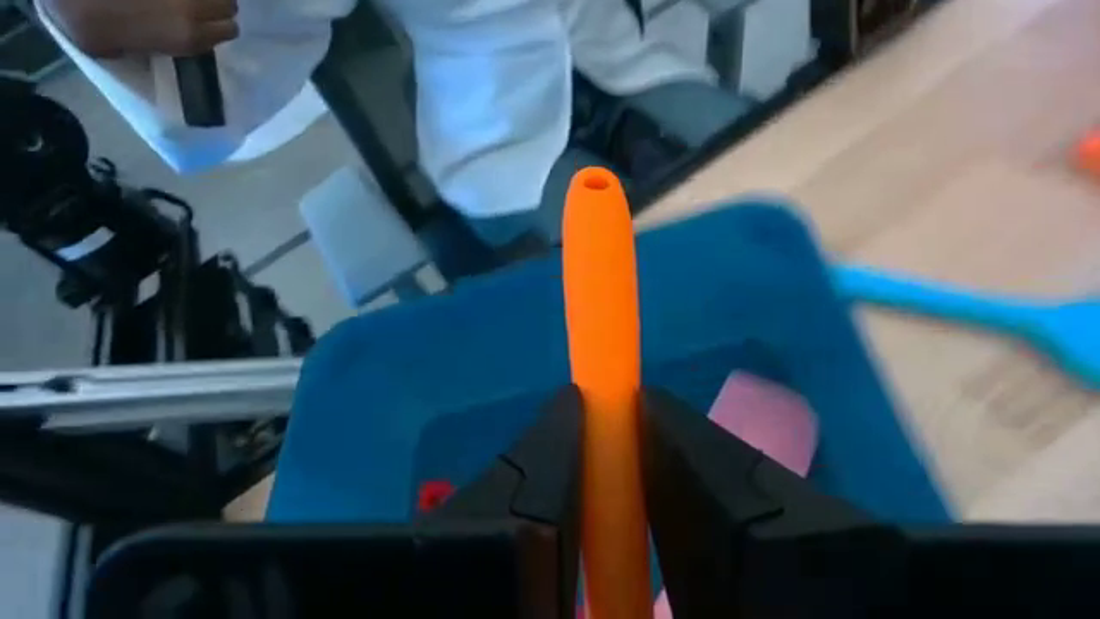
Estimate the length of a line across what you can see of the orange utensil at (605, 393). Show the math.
Actual size ≈ 1.1 cm
Edge pixels: (580, 395), (640, 391)
Apparent size = √((640 - 580)² + (395 - 391)²) = 60 px
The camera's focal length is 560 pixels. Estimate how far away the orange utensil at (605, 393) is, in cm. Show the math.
Distance from the camera = focal length × actual size / apparent size = 560 × 1.1 / 60 = 10.3 cm
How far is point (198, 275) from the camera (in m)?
0.416
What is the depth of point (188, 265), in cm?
42.1
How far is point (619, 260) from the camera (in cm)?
10.4
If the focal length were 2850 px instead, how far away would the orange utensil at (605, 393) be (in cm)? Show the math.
Distance from the camera = focal length × actual size / apparent size = 2850 × 1.1 / 60 = 52.3 cm
